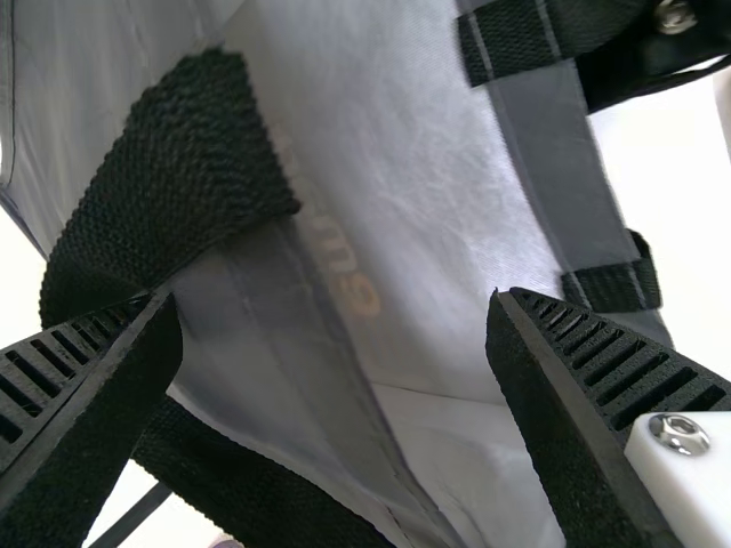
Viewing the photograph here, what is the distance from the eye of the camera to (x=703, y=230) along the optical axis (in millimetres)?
331

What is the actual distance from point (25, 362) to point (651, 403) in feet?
0.352

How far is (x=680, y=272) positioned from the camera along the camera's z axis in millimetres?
359

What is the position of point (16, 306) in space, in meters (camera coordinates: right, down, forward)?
(-0.287, 0.027, 0.364)

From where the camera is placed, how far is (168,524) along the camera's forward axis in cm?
42.2

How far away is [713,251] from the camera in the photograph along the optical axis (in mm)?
336

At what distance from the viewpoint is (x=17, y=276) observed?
36.7 cm

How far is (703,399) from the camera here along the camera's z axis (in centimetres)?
7.2

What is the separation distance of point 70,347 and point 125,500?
40.1cm

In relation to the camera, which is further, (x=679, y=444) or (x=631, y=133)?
(x=631, y=133)

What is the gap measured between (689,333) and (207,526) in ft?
1.602

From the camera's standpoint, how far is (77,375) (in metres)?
0.079

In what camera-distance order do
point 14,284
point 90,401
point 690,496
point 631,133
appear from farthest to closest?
point 14,284
point 631,133
point 90,401
point 690,496

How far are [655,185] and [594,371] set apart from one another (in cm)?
31.3

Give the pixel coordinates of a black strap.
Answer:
[195,170]

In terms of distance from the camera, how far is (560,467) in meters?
0.075

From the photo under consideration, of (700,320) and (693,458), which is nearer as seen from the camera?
(693,458)

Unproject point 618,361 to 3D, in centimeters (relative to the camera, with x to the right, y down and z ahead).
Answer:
(4.6, 1.6, 8.2)

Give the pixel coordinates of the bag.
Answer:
(399,170)
